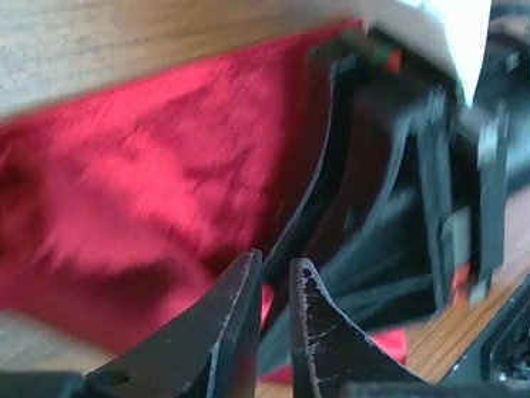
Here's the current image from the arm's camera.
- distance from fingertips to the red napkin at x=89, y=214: 6.4 cm
